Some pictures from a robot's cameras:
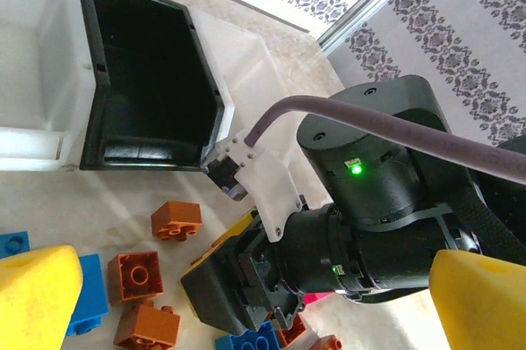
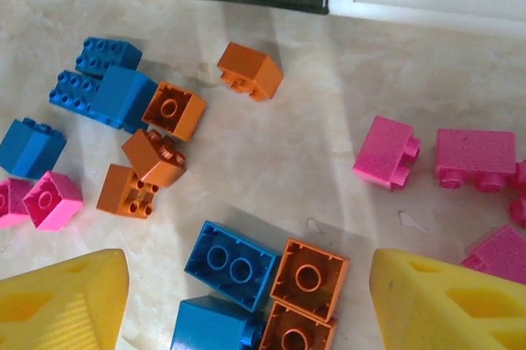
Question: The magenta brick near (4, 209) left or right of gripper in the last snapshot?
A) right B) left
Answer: B)

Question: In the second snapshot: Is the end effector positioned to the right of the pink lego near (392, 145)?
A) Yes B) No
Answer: B)

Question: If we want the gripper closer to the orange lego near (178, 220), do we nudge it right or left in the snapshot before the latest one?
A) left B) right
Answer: A)

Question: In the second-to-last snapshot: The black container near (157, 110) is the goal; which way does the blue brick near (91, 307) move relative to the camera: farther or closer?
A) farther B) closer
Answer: A)

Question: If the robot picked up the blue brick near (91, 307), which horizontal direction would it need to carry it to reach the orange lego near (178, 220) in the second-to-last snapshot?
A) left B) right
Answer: B)

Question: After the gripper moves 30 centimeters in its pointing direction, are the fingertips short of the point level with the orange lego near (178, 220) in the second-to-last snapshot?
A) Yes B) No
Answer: B)

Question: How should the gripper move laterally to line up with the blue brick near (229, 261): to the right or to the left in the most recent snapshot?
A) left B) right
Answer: A)

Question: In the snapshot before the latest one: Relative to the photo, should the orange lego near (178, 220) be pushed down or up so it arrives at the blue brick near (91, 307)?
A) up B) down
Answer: B)

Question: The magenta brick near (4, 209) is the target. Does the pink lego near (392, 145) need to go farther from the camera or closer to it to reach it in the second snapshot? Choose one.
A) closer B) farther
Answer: B)

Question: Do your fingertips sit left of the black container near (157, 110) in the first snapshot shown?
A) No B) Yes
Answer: A)

